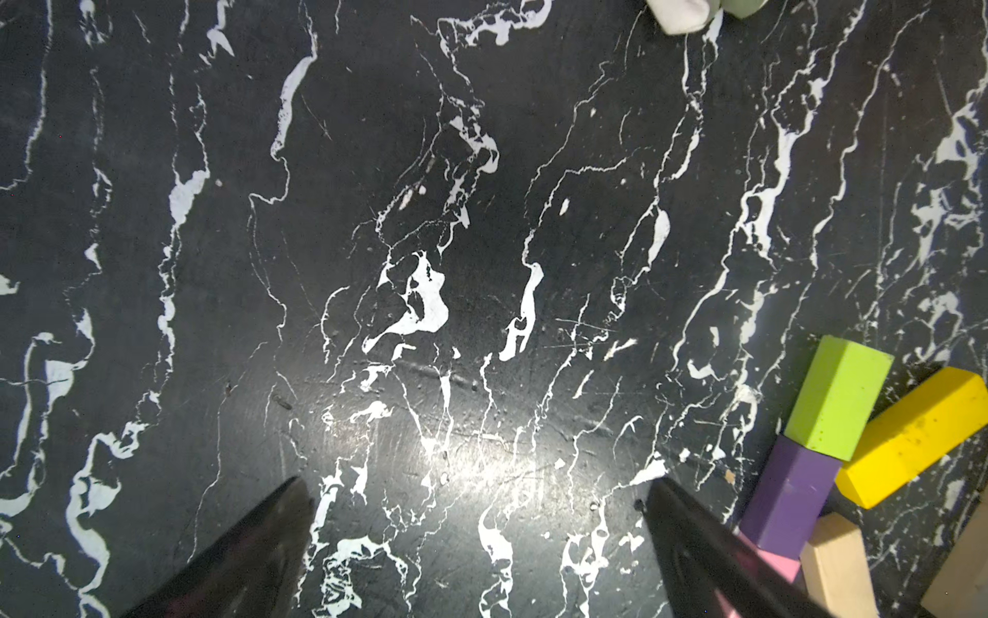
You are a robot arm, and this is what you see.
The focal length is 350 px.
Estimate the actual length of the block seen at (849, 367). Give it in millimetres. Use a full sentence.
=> At full length, the block seen at (849, 367) measures close to 60 mm.
